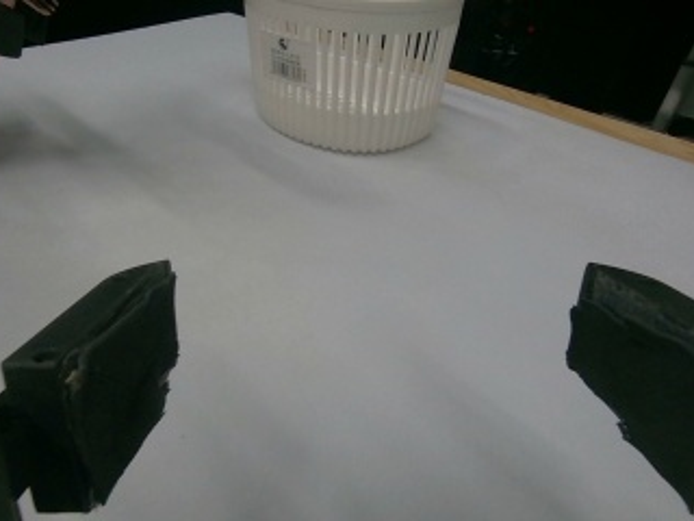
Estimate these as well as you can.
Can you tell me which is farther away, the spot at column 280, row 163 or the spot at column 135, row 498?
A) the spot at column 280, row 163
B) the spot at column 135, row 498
A) the spot at column 280, row 163
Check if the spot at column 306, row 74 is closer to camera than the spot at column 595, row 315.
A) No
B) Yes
A) No
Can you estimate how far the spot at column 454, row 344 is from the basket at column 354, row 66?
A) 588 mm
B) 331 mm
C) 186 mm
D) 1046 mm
C) 186 mm
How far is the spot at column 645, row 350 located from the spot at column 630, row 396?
9 mm
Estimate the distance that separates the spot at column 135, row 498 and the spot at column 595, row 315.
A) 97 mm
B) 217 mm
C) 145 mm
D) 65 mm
C) 145 mm
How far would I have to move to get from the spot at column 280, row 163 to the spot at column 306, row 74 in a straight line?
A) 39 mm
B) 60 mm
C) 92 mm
B) 60 mm
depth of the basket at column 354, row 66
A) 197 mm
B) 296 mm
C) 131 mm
B) 296 mm
